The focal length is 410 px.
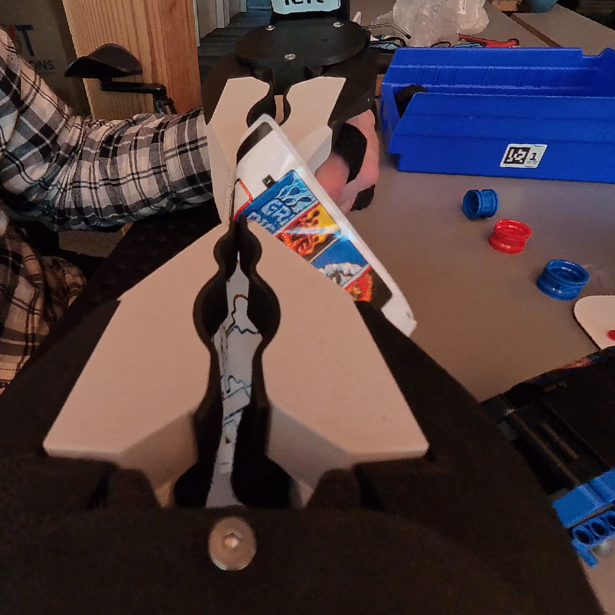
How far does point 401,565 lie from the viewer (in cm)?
5.4

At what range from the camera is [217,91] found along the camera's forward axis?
195 millimetres

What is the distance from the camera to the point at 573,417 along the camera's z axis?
0.668ft

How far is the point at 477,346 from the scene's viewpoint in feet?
1.13

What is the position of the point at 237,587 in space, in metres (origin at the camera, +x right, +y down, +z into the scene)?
(-0.009, 0.031, 0.049)

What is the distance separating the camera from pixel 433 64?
611 millimetres

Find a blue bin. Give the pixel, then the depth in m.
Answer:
[529, 113], 0.469 m

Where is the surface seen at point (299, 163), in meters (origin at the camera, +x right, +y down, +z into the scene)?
(-0.004, -0.051, 0.138)

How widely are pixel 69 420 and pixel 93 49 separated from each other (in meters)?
0.80

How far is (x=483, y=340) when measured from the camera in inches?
13.70

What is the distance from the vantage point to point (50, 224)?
0.41 metres

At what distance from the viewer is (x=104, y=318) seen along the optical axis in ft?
0.27

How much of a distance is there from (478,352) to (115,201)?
1.148ft

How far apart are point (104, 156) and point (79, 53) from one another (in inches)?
17.57
